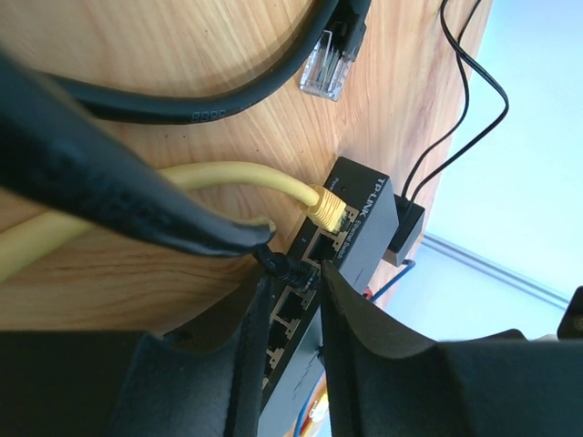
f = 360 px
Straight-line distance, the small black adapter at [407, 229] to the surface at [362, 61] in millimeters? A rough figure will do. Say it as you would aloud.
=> One hundred seventy-two millimetres
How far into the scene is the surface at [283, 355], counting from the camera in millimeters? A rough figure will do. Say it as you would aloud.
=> One hundred fifty-one millimetres
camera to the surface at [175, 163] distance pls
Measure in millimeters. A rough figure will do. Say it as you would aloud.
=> Eighty-one millimetres
